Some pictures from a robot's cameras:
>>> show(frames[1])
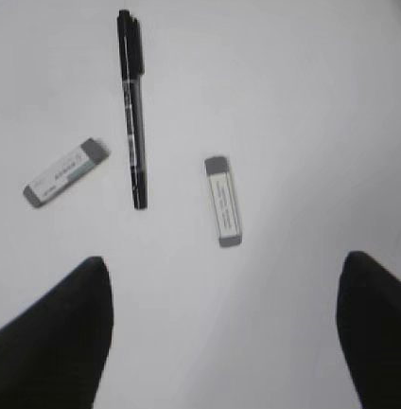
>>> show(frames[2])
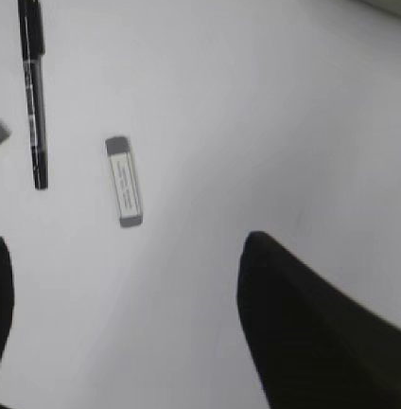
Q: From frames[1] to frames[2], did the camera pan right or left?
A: right
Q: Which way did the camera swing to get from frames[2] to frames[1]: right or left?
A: left
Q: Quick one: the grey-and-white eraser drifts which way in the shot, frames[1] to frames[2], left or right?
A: left
